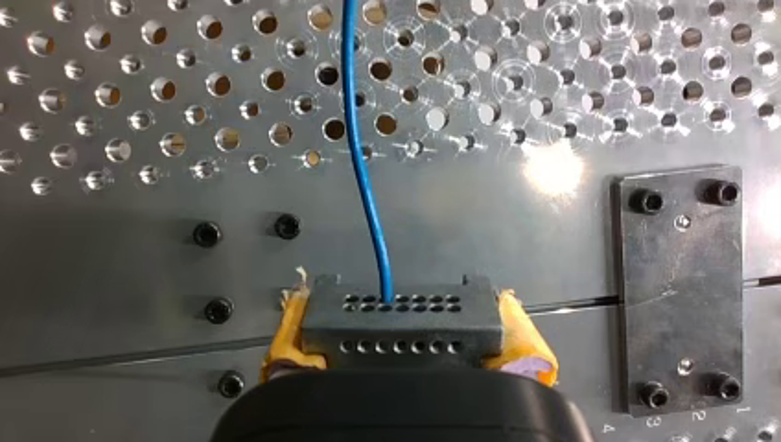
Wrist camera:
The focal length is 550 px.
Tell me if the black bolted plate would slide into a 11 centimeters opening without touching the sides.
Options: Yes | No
Yes
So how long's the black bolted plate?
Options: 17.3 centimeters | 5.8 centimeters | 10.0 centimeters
10.0 centimeters
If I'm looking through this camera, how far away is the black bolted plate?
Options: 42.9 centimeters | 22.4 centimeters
22.4 centimeters
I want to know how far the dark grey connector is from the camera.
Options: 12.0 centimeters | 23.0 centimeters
12.0 centimeters
